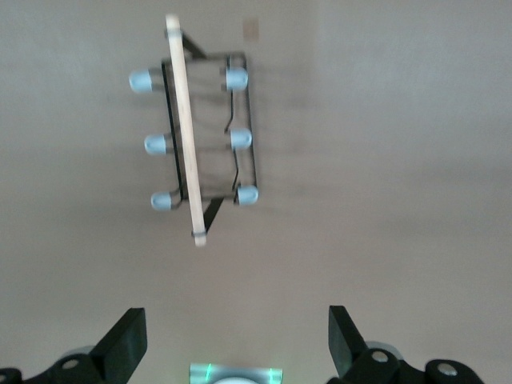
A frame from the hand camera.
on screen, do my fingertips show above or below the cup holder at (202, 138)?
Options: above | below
below

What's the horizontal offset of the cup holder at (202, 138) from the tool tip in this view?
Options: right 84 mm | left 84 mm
left 84 mm

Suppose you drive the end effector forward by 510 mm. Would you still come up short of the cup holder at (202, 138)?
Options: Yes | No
No

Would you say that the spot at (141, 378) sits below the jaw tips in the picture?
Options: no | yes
yes

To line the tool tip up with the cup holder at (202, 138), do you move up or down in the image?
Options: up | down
up

